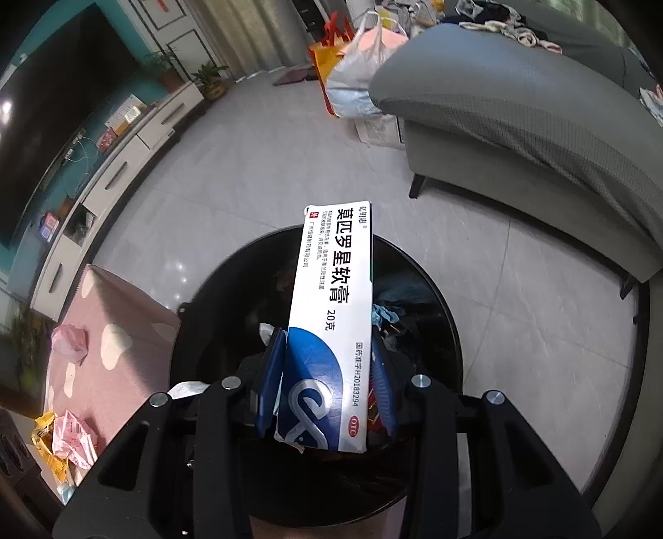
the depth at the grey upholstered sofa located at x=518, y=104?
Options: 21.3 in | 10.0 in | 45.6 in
10.0 in
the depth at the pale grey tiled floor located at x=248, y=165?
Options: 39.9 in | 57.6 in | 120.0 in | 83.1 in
39.9 in
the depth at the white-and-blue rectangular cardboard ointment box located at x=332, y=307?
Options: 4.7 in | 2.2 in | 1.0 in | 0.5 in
4.7 in
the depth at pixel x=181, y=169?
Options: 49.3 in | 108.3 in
49.3 in
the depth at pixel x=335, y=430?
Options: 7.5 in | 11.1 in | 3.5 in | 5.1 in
3.5 in
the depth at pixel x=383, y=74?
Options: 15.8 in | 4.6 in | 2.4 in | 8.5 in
15.8 in
